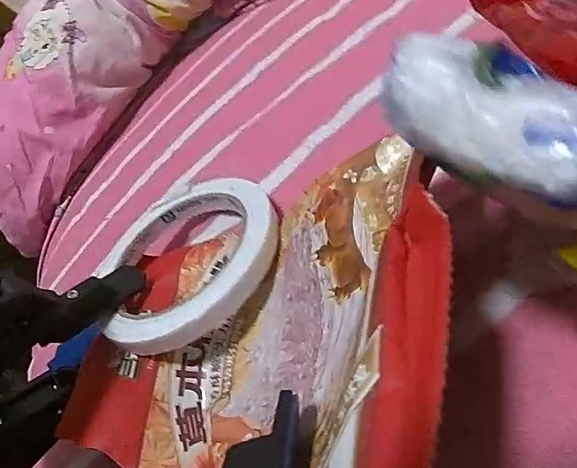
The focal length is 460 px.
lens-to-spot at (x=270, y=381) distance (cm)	15.0
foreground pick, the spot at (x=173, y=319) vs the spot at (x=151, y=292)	spot at (x=173, y=319)
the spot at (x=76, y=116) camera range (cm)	46.2
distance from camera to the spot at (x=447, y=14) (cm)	22.8
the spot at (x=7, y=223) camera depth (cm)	51.0
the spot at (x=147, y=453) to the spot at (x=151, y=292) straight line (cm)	8.2
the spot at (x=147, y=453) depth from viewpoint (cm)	16.8
